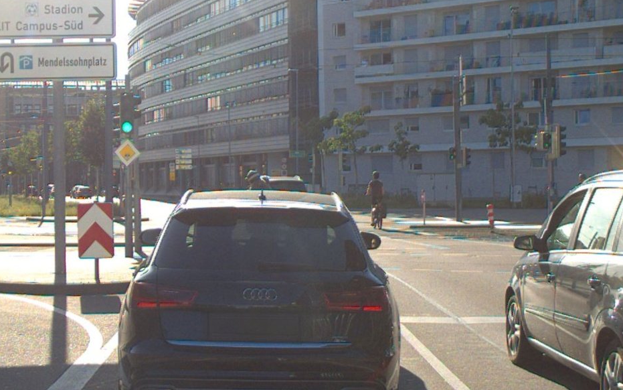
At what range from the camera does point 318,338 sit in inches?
248

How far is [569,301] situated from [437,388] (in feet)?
3.83

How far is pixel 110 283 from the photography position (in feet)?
50.6

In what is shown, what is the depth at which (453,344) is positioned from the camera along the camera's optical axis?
10347 millimetres

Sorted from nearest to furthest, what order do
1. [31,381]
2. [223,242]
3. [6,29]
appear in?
[223,242] → [31,381] → [6,29]

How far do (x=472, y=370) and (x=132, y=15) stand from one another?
30.7ft

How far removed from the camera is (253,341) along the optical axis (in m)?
6.23

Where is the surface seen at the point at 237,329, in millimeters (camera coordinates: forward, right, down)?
(6319, -430, 746)

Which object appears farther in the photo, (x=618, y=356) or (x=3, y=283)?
(x=3, y=283)

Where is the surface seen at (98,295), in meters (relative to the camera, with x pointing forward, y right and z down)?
(14.82, -2.94, 1.31)

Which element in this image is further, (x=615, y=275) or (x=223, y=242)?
(x=615, y=275)

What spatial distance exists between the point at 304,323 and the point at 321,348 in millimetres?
174

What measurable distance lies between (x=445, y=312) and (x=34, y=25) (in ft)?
25.3

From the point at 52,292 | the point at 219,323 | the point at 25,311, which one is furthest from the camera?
the point at 52,292

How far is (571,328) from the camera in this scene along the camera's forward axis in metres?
7.85

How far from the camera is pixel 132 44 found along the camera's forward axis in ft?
53.8

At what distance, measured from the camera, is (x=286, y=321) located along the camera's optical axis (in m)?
6.32

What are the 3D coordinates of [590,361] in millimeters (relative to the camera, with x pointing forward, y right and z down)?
(7575, 1938, 1098)

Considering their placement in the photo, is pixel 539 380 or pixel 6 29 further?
pixel 6 29

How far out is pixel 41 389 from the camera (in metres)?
7.94

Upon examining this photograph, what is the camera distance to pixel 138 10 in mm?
16684

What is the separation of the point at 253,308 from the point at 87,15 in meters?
11.0

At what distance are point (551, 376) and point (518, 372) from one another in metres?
0.26
